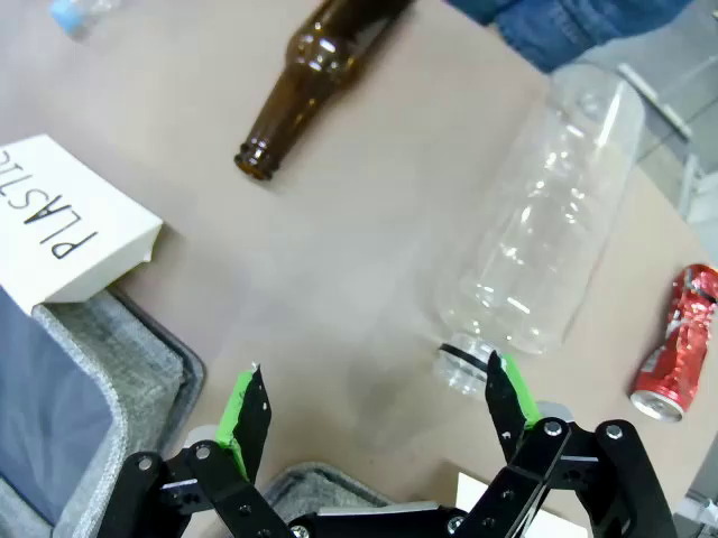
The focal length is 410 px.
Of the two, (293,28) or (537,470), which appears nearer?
(537,470)

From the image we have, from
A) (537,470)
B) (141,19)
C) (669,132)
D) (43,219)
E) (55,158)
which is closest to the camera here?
(537,470)

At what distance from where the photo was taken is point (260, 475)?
23.2 cm

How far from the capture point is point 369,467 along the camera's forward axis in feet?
0.794

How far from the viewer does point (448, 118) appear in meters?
0.275

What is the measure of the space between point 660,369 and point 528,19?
0.340 meters

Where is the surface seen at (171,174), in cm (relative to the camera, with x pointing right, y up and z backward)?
(-12.5, 6.8, -24.6)

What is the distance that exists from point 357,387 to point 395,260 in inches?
3.28

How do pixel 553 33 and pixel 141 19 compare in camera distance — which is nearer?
pixel 141 19

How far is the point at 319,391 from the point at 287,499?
0.227 ft

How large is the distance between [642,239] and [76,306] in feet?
1.327

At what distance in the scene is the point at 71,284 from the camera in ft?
0.505

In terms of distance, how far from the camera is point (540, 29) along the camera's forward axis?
0.322 metres

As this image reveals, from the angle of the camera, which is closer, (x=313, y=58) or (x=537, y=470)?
(x=537, y=470)

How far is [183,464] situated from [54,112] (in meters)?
0.302

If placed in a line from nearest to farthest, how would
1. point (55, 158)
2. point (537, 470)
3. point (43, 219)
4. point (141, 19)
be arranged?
1. point (537, 470)
2. point (43, 219)
3. point (55, 158)
4. point (141, 19)

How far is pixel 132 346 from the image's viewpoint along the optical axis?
19.0 centimetres

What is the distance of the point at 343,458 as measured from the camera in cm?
24.1

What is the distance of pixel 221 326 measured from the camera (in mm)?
241

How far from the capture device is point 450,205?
10.53 inches

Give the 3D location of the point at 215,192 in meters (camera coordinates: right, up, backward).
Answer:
(-0.093, 0.055, -0.249)

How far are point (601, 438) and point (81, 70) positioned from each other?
0.389m

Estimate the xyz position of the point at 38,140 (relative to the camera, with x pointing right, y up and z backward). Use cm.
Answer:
(-21.4, 9.1, -20.0)
